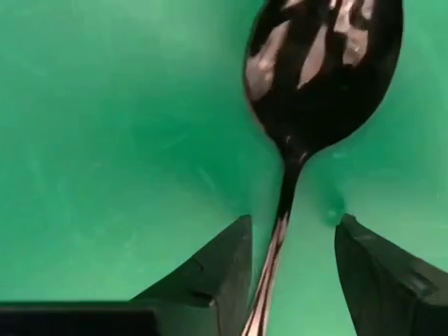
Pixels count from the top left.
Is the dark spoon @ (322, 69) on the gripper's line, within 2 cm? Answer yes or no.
No.
